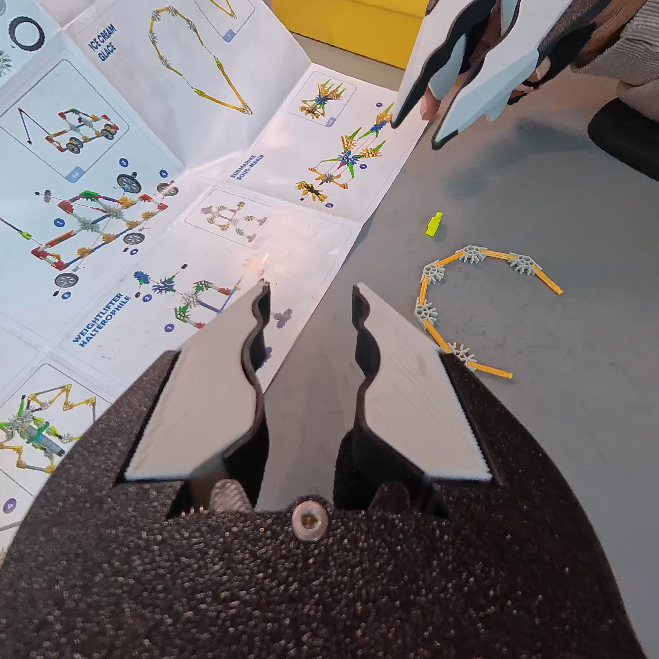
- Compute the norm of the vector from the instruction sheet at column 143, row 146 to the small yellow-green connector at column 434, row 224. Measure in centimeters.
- 25.0 cm
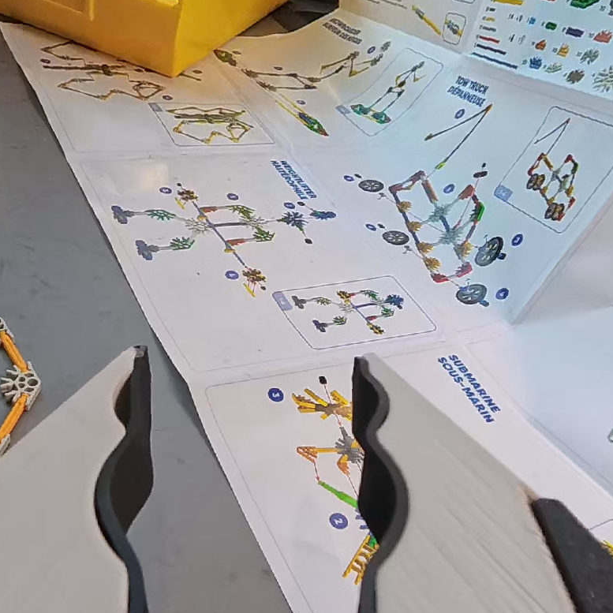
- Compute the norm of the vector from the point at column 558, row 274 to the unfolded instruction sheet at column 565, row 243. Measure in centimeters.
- 1.5 cm
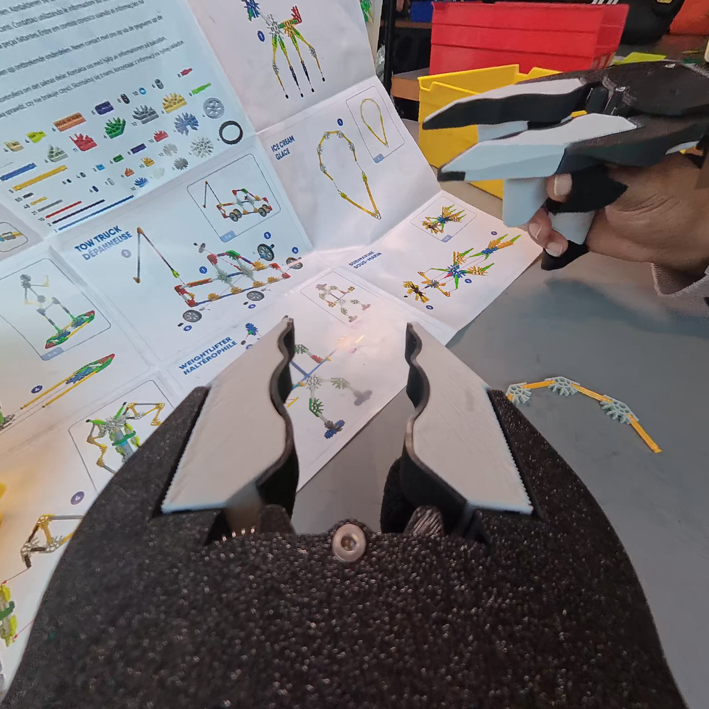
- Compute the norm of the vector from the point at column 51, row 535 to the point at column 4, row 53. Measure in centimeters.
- 27.9 cm
